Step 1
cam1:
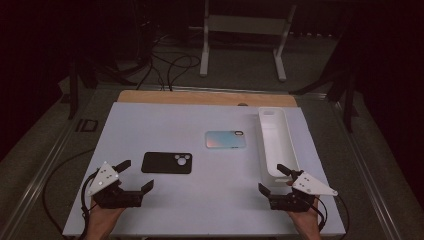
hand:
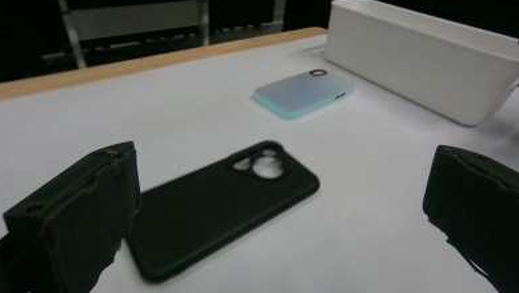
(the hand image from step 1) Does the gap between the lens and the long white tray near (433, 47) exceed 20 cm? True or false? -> True
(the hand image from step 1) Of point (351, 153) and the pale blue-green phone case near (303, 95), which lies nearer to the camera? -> Point (351, 153)
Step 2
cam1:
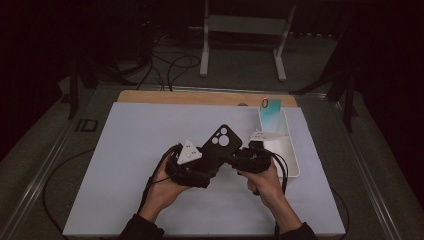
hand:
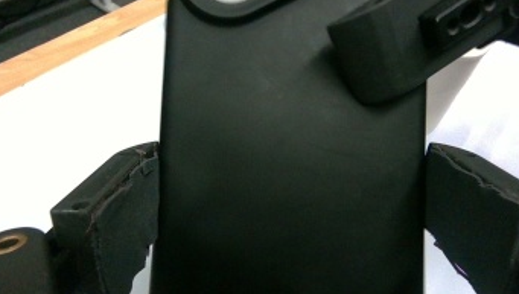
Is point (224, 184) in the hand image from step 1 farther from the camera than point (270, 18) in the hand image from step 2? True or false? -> True
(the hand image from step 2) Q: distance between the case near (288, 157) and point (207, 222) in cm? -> ~2.9 cm
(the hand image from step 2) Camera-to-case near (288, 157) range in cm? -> ~8.9 cm
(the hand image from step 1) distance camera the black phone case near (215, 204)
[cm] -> ~22.9 cm
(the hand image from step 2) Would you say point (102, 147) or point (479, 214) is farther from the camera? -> Point (102, 147)
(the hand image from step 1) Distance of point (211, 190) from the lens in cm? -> ~24.0 cm
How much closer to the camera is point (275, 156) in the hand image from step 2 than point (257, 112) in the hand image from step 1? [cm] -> 27.2 cm
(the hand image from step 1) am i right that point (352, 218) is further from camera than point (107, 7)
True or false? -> False
